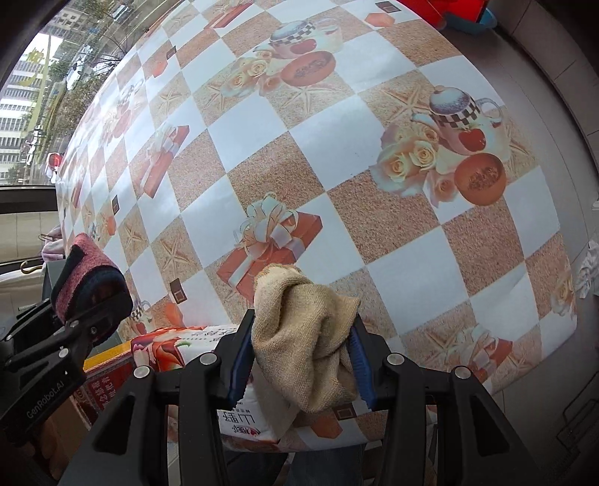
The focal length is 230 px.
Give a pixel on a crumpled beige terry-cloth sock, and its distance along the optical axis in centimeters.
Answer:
(300,337), 8.6 centimeters

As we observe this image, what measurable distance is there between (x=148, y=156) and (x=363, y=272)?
0.911ft

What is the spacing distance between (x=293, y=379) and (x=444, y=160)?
176 millimetres

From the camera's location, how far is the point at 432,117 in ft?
0.452

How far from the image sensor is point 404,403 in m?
0.053

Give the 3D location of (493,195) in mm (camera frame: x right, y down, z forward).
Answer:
(151, -47, 131)

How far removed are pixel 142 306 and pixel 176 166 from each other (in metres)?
0.184

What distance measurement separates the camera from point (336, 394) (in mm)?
88

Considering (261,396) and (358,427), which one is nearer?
(261,396)

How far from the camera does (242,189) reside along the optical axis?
0.615ft

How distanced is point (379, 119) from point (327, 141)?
0.153 ft

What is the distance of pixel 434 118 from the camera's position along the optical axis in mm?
137

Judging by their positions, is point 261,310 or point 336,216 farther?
point 336,216

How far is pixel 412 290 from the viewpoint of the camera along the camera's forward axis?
160 millimetres

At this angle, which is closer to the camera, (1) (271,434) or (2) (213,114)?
(1) (271,434)

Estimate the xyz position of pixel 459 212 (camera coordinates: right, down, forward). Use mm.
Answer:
(119, -32, 142)

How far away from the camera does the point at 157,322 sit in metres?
0.240

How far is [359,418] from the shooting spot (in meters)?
0.174
